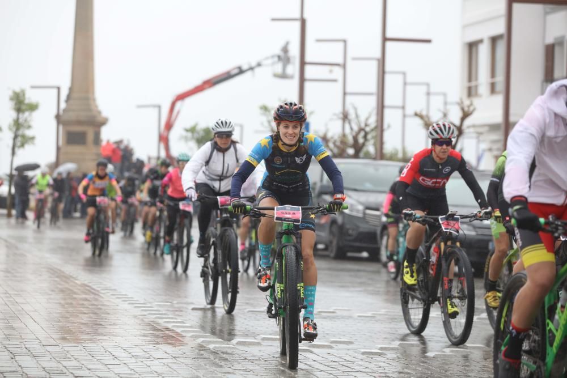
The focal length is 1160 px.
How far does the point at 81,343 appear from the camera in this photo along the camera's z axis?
9016 millimetres

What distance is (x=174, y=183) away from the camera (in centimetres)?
2030

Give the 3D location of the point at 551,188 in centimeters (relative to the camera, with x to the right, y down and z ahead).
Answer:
(147, 0, 639)

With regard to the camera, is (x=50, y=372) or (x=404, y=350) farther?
(x=404, y=350)

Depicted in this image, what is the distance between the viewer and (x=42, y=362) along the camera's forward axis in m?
7.89

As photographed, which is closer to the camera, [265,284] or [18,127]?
[265,284]

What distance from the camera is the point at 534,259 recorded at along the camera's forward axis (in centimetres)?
611

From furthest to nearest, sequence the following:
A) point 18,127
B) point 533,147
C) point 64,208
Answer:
point 18,127
point 64,208
point 533,147

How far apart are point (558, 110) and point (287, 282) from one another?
9.39ft

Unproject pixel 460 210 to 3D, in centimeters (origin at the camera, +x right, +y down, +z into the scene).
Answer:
(291, 36, 1920)

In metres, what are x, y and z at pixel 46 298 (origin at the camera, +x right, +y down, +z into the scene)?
(-2.55, 1.18, 12.52)

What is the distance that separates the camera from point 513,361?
6.32m

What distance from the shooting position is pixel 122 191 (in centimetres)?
3291

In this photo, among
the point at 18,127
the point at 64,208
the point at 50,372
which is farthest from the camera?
the point at 18,127

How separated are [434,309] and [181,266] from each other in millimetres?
5811

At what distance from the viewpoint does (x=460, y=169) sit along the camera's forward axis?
36.6 feet

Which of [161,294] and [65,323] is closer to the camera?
[65,323]

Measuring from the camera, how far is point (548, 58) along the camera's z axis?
4056 centimetres

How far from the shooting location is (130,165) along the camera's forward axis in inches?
1944

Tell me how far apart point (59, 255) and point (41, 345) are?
41.9 feet

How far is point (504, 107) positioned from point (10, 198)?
2727 cm

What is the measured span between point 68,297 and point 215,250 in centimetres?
170

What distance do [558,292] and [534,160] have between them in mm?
736
